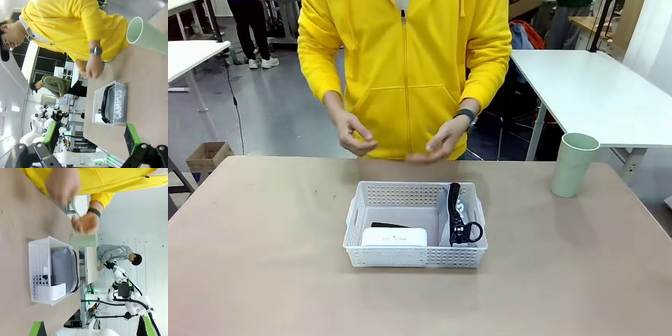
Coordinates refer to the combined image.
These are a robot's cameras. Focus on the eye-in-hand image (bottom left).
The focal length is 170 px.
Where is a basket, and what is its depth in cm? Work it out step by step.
Pixel: (38, 266)
Opposite edges: (50, 236), (50, 304)
Apparent span = 304 - 236 = 68 px
True span ≈ 21.2 cm
Distance from the camera = focal length × true span / apparent span = 170 × 21.2 / 68 = 53.0 cm
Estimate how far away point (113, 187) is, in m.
0.615
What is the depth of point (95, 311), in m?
2.831
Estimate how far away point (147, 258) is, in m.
3.797
